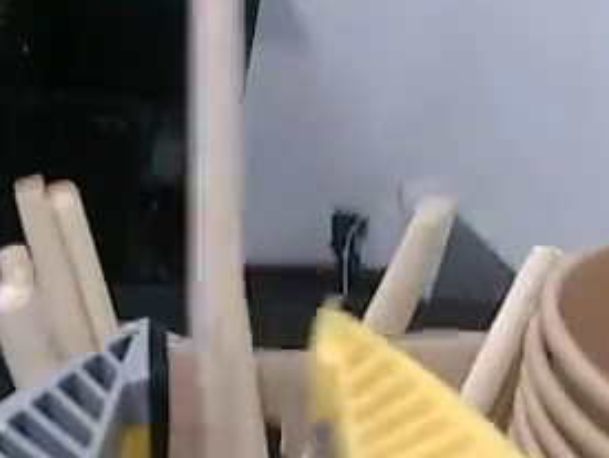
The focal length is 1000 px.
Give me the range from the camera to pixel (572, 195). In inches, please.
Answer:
About 48.1 in.
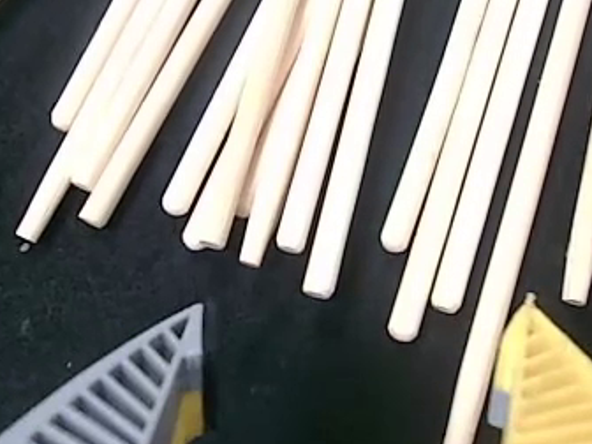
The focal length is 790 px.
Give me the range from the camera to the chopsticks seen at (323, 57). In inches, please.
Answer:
About 7.1 in.
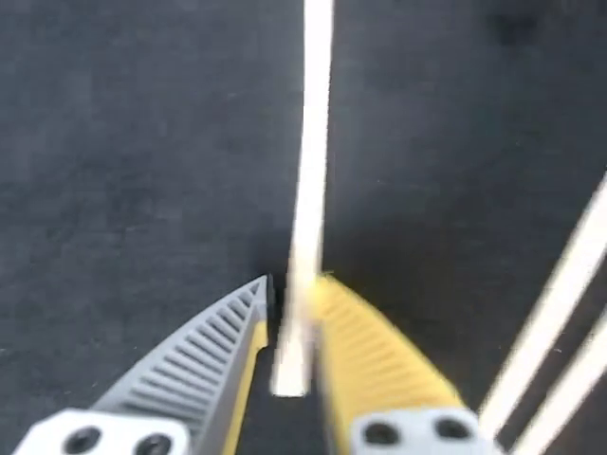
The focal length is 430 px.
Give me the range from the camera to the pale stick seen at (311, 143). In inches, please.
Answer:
About 4.8 in.
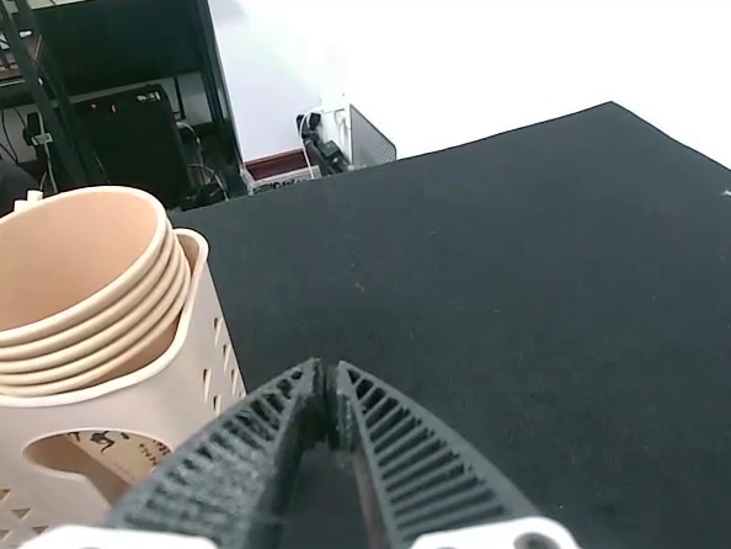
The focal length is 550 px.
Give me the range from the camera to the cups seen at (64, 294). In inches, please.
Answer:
About 8.7 in.
